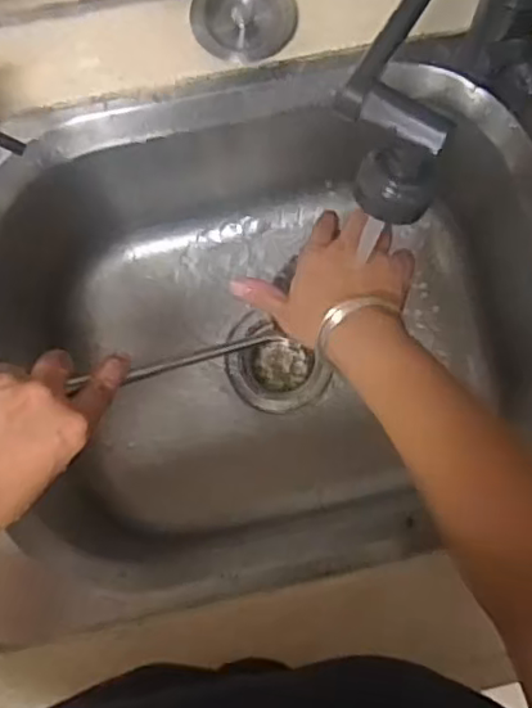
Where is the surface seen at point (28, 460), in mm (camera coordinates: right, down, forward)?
(-118, 53, 388)

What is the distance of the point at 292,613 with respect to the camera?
0.513 meters

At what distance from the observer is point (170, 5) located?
0.613 metres

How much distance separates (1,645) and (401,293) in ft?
1.202

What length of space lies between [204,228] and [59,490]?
0.300 m

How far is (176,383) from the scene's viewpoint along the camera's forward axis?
765mm

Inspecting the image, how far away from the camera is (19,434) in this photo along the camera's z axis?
0.387 m

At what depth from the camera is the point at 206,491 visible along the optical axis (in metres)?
0.731

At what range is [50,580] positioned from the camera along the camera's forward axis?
54.3 cm

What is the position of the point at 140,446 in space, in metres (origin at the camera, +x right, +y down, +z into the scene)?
(-0.120, 0.089, 0.741)

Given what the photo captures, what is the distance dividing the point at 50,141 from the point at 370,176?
299 millimetres

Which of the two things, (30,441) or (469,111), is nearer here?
(30,441)

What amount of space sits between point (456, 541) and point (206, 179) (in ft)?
1.552

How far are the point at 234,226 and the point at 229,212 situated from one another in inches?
0.62

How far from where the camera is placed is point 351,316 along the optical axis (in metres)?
0.498

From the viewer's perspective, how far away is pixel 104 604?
54.3 cm

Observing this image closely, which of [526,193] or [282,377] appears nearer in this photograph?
[526,193]

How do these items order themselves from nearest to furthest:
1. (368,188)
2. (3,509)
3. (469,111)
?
(3,509), (368,188), (469,111)

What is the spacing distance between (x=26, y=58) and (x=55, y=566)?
40.5 cm

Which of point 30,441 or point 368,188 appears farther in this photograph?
point 368,188

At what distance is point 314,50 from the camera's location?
2.037 feet

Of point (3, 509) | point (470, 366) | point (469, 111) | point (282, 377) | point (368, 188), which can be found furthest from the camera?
point (282, 377)

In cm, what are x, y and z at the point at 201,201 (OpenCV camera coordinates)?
(-6.6, -15.8, 77.5)
